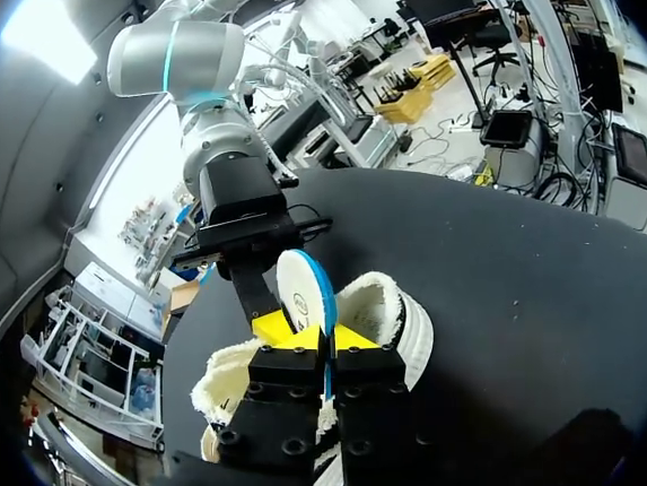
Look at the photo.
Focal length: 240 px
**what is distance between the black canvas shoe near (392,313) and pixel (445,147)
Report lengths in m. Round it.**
About 1.64 m, straight-line.

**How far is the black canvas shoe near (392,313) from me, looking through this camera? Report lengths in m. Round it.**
Approximately 0.12 m.

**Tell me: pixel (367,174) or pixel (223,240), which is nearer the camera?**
Pixel (223,240) is closer.

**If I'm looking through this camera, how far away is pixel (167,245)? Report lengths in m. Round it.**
Maybe 3.59 m.

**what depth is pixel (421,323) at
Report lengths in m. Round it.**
Roughly 0.12 m from the viewpoint.

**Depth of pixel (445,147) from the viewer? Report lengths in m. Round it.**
The camera is 1.38 m from pixel (445,147).

